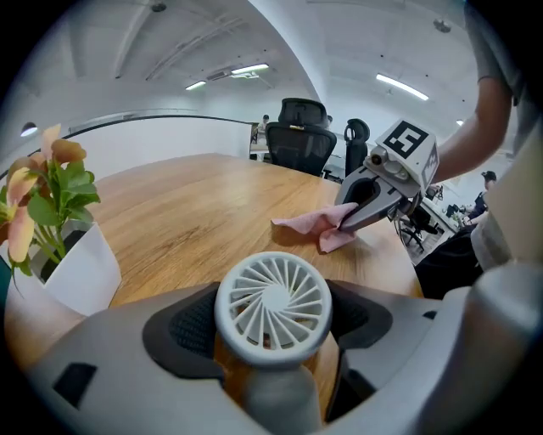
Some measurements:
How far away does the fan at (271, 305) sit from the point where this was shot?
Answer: About 7.5 cm.
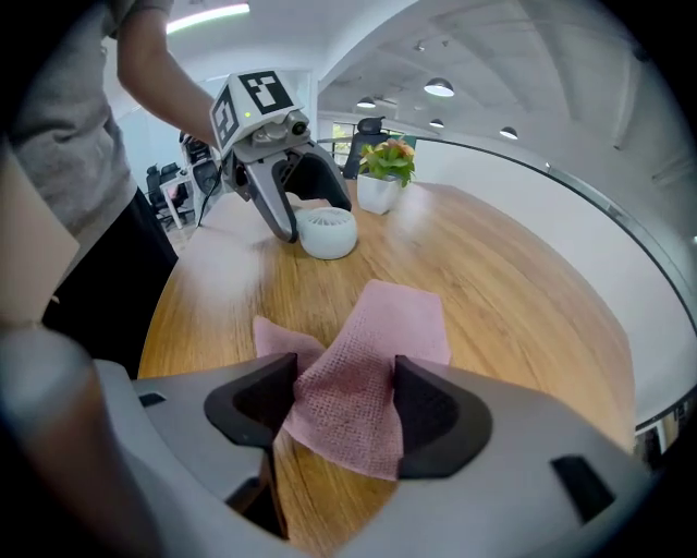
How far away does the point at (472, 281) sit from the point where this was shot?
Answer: About 19.1 cm.
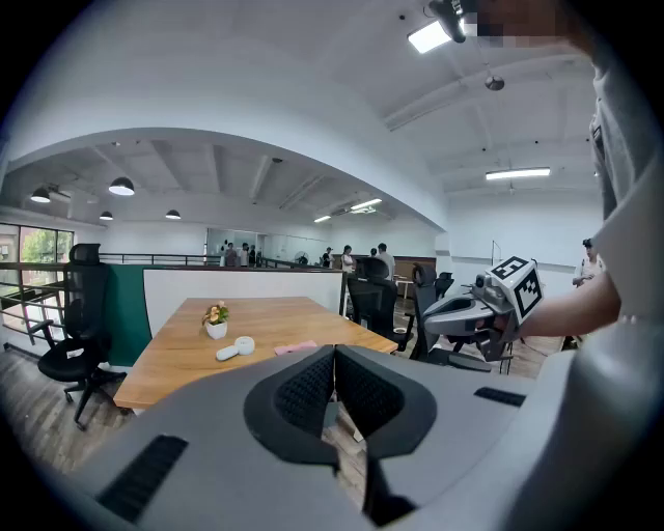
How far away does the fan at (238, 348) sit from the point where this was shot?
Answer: About 47.4 cm.
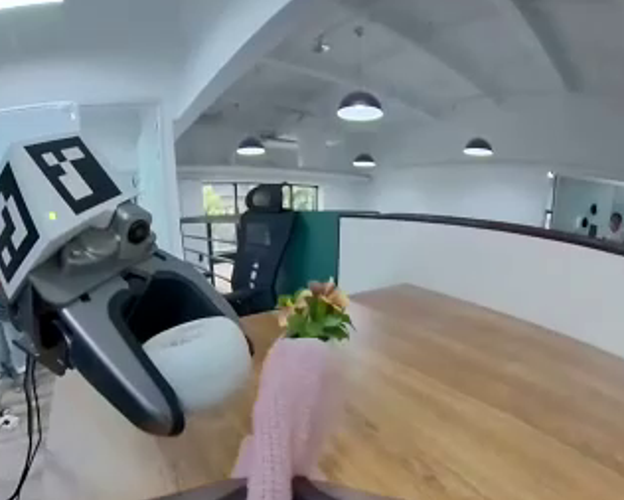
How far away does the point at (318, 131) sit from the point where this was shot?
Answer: About 627.1 cm.
